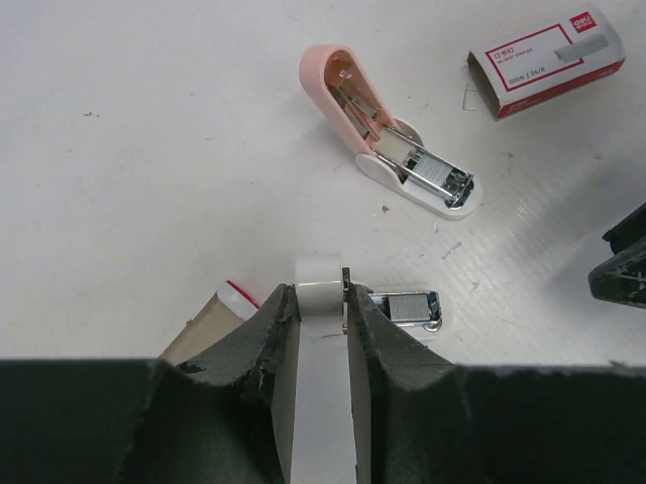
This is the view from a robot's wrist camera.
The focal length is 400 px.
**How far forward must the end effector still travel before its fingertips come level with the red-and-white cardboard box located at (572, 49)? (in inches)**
5.1

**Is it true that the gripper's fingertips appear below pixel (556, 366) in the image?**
no

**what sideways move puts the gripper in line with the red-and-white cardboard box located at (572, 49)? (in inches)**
right by 5.1

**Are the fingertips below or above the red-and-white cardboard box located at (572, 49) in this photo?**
below

